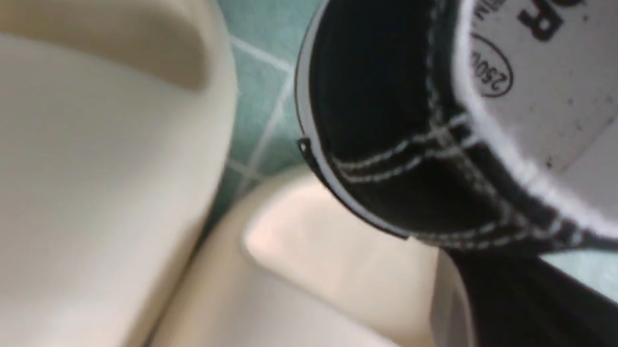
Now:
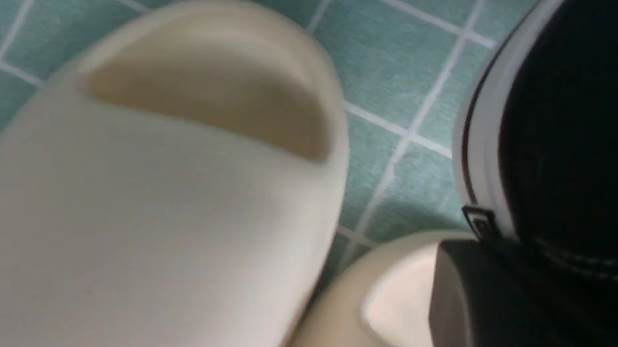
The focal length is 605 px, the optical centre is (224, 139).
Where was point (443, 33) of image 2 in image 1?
out of view
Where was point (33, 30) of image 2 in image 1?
out of view
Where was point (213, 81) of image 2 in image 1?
[98, 13]
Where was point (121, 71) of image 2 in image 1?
[2, 1]
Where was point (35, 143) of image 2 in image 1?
out of view
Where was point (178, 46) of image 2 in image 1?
out of view
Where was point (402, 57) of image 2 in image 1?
out of view
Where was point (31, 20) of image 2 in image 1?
out of view
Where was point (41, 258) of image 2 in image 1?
out of view
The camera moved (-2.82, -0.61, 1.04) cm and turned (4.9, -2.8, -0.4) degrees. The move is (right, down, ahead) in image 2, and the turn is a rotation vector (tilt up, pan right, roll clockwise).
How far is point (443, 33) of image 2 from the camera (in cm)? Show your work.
Match in image 1: out of view, so can't triangulate
Depth by eye ≈ 20.7 cm
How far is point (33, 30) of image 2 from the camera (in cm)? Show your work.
Match in image 1: out of view, so can't triangulate
Depth by eye ≈ 21.4 cm
